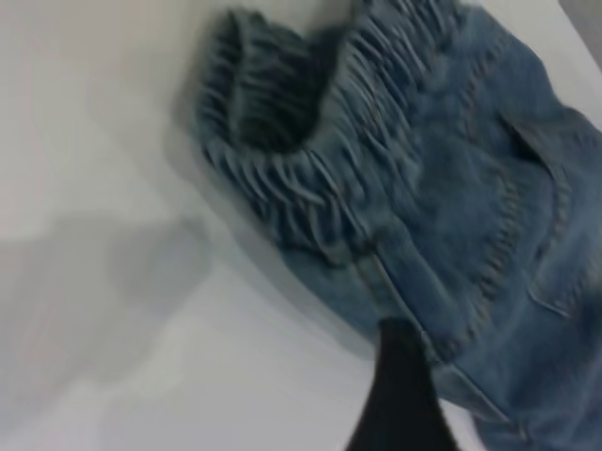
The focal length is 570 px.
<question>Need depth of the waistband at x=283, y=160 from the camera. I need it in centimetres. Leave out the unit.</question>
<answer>19.3</answer>
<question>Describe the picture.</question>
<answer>A blue denim garment with a gathered, elastic-looking waistband lies on a pale surface, with a blurry dark gripper tip at the bottom edge.</answer>
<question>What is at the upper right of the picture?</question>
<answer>a blue denim garment</answer>
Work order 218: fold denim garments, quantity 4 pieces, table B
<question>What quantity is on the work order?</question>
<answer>4 pieces</answer>
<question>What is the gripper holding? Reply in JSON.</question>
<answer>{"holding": null}</answer>
